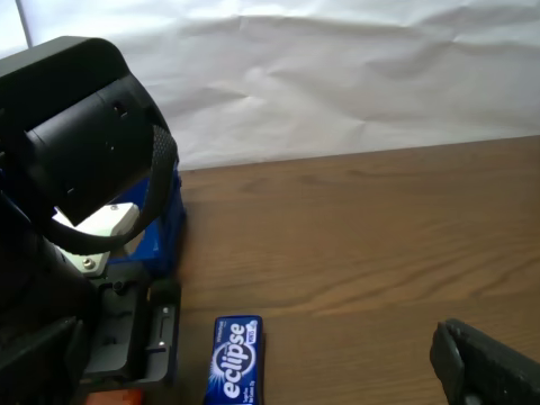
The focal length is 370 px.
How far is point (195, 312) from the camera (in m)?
0.341
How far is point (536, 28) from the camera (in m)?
0.543
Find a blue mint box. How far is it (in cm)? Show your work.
Pixel: (235, 384)
Edges: (212, 359), (263, 360)
Apparent span = √((263 - 212)² + (360 - 359)²) = 51 px
Actual span ≈ 3.7 cm
Depth = focal length × actual span / apparent span = 370 × 3.7 / 51 = 26.8 cm
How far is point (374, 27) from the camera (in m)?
0.529
